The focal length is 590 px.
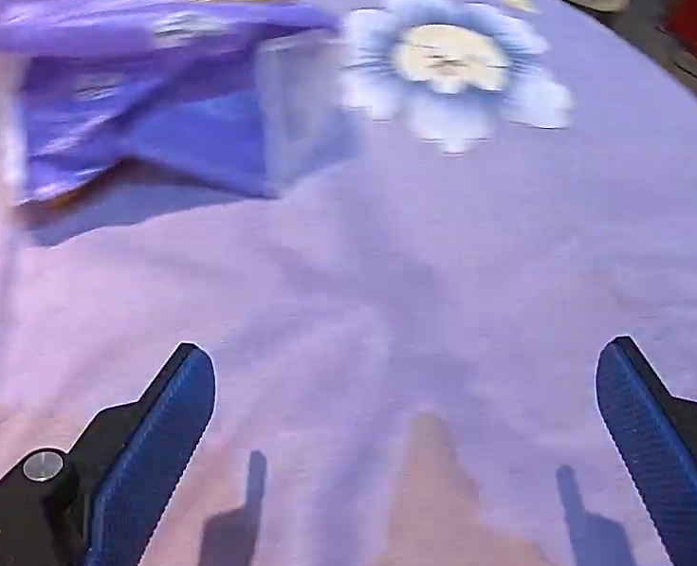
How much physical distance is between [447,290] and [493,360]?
0.110 ft

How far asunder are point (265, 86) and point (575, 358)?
0.156 m

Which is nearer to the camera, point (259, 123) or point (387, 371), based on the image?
point (387, 371)

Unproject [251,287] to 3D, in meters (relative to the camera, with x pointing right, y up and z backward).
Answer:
(-0.035, -0.002, -0.210)

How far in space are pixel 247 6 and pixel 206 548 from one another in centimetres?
17.8

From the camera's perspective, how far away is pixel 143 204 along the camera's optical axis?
0.749 feet

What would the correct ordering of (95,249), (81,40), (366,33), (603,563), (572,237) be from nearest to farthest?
(603,563), (81,40), (95,249), (572,237), (366,33)

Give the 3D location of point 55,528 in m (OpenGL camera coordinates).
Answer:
(-0.040, -0.035, -0.068)

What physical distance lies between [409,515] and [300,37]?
0.577 ft

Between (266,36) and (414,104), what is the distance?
101 millimetres

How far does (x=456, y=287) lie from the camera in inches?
8.59

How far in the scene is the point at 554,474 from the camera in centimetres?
16.7

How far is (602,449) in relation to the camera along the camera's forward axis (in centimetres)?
17.1

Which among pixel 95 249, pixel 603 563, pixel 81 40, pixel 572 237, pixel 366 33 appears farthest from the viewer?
pixel 366 33

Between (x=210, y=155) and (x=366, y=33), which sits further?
(x=366, y=33)

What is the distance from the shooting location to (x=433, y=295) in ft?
0.706

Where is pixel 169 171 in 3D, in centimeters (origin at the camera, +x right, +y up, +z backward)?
(-7.8, 4.6, -24.2)

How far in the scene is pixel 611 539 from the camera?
0.494ft

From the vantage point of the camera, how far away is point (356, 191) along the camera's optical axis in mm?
245

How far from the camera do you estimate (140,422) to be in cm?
9.1

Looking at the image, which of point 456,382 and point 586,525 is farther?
point 456,382

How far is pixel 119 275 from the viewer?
206 mm

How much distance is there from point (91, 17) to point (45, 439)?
0.450ft
